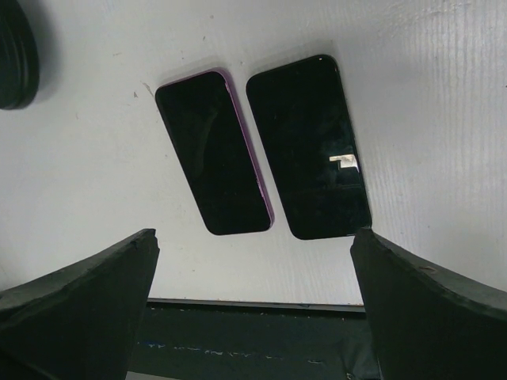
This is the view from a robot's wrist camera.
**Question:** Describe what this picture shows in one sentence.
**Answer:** Two dark, phone-like rectangles, one with a purple edge, lie side by side on a pale surface, with two dark gripper fingers reaching in from the bottom corners and part of a round black object at the upper left.

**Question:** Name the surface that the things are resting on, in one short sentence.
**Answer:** They are resting on a plain, whitish-grey flat surface.

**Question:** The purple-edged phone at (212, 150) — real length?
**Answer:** 14.5 cm or so.

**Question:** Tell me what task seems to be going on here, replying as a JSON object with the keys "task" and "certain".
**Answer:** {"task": "possibly picking up or arranging phone-like objects with a gripper", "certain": false}

